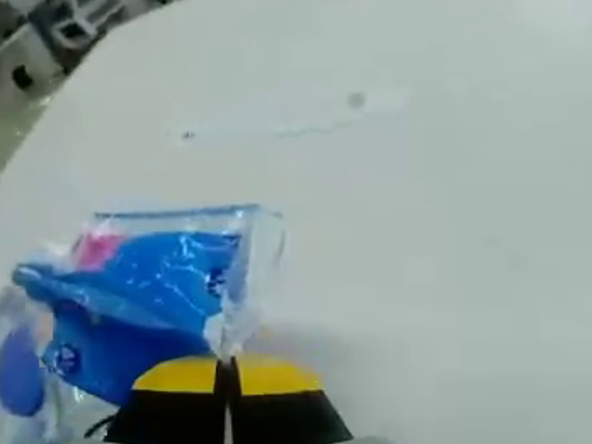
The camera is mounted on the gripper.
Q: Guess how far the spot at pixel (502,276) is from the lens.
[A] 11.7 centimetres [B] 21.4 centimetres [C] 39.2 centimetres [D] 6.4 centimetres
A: [B] 21.4 centimetres
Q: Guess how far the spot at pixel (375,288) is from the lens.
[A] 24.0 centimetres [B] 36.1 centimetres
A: [A] 24.0 centimetres
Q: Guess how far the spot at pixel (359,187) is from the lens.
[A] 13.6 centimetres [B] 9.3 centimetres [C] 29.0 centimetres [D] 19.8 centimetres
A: [C] 29.0 centimetres
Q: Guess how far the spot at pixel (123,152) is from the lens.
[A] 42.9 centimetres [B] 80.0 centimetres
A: [A] 42.9 centimetres
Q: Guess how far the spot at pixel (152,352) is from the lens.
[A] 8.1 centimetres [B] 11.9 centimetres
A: [B] 11.9 centimetres
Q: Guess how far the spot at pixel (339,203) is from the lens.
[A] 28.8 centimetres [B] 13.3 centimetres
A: [A] 28.8 centimetres
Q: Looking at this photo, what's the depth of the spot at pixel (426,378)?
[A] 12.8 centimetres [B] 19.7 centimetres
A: [B] 19.7 centimetres
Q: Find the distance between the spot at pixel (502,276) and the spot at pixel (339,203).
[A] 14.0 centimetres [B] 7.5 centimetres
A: [A] 14.0 centimetres
